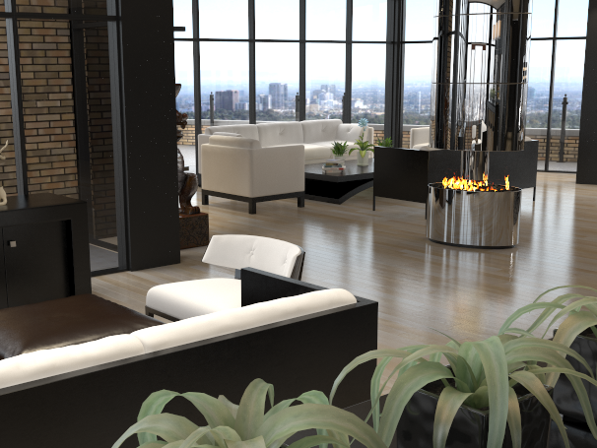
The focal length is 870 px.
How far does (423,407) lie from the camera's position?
1.15 metres

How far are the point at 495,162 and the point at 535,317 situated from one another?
15.4 feet

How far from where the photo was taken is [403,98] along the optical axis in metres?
14.8

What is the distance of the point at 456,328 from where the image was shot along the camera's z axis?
560 centimetres

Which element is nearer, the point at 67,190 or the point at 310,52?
the point at 67,190

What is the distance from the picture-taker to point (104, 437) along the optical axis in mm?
2627

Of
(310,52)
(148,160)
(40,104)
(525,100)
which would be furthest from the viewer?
(310,52)

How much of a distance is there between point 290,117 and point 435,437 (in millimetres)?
12484

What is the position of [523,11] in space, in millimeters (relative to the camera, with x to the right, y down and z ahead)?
(1928, -1824, 7679)

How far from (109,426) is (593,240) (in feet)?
22.1

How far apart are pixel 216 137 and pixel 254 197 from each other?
3.28ft

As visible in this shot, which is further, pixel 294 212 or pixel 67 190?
pixel 294 212

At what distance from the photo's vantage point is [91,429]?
2590 millimetres

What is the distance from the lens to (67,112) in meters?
6.68

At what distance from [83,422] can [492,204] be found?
19.5 ft

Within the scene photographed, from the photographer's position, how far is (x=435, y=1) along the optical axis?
316 inches

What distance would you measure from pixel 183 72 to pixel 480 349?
1132cm

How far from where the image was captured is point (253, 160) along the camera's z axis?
9.87 metres

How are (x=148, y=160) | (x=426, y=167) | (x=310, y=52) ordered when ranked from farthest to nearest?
(x=310, y=52) → (x=426, y=167) → (x=148, y=160)

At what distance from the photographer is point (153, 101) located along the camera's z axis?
23.2ft

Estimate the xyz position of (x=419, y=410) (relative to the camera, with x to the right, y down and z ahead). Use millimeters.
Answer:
(160, 248, 1156)

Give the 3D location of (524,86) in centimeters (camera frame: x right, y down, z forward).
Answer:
(198, -121, 783)

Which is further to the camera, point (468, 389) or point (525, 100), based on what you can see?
point (525, 100)
